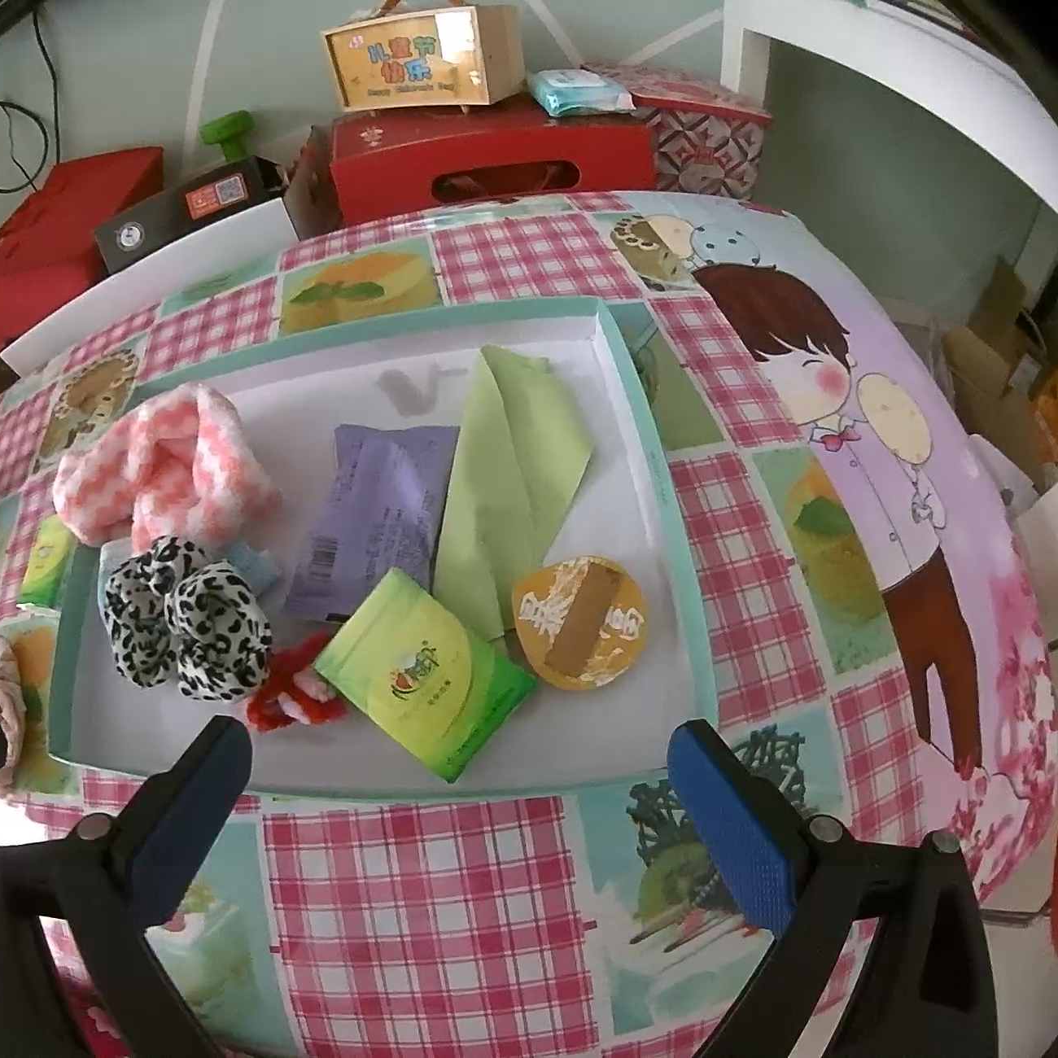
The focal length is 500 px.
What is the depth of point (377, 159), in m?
0.35
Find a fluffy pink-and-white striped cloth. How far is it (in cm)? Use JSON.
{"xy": [172, 468], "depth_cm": 22.7}
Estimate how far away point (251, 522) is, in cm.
20.5
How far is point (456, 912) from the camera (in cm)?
15.9
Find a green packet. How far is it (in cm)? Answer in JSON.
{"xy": [407, 662], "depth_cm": 16.5}
